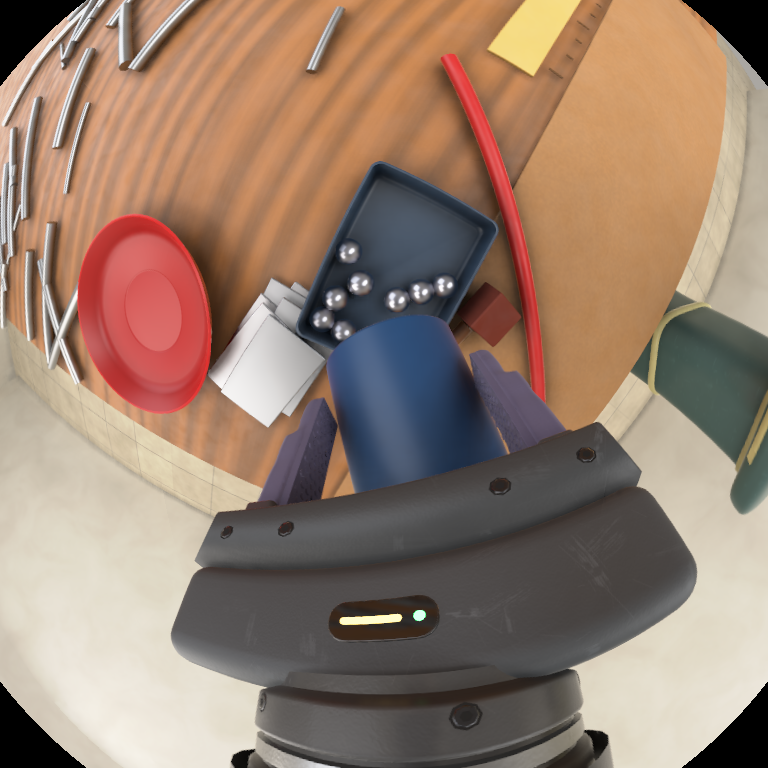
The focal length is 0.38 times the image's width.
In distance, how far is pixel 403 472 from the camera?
0.392 ft

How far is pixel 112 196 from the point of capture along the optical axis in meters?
0.217

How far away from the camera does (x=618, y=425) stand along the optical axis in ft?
4.146

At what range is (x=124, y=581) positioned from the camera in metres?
0.921

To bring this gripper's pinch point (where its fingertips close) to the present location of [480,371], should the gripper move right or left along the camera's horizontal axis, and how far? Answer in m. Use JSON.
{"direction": "right", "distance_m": 0.034}

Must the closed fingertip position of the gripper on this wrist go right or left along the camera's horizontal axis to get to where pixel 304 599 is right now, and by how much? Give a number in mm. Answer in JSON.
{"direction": "left", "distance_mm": 23}

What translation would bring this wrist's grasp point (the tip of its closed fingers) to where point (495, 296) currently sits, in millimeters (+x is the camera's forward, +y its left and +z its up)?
(98, -95, 85)

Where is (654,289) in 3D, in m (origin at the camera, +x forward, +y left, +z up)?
(0.268, -0.375, 0.131)

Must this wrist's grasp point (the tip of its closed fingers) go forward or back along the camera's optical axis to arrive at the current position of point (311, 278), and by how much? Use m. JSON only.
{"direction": "forward", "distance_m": 0.137}

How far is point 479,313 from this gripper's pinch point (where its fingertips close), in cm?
15.1

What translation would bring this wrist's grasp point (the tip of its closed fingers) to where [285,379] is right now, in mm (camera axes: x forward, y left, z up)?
(173, 122, 9)

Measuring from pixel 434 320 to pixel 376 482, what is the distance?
0.287ft

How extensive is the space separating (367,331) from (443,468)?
74 millimetres

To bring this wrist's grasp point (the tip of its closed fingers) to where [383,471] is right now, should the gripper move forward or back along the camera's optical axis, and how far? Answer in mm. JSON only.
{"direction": "back", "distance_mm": 28}

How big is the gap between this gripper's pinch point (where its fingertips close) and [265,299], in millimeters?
217

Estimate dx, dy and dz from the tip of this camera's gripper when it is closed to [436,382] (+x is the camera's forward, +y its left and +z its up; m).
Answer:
(-0.021, -0.016, 0.005)

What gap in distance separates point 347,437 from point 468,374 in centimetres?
7.0

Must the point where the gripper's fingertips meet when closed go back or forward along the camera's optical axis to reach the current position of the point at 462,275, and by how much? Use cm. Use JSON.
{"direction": "forward", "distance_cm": 12.2}

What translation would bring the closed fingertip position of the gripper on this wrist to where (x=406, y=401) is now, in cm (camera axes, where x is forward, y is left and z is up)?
(-2.4, -0.2, -0.4)

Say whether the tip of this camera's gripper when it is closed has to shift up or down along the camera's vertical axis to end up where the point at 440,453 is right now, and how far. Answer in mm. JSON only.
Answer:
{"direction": "down", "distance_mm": 25}
